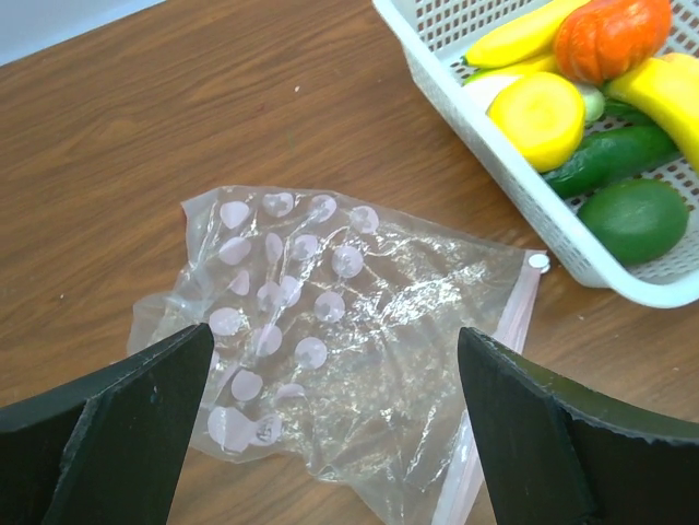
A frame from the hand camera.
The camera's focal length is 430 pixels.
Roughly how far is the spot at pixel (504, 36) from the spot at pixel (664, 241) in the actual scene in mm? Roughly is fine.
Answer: 219 millimeters.
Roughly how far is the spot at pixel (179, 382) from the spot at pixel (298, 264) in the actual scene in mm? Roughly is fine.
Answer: 230 millimeters.
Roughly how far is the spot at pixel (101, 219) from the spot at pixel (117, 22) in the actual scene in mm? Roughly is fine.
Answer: 264 millimeters.
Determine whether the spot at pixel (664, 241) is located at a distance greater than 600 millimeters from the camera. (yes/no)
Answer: No.
